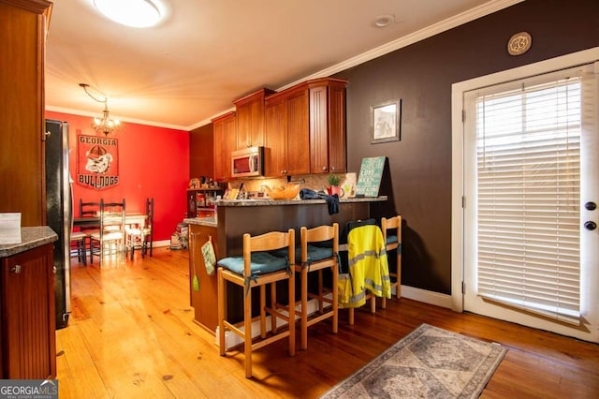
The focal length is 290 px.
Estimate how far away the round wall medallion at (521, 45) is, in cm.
242.0
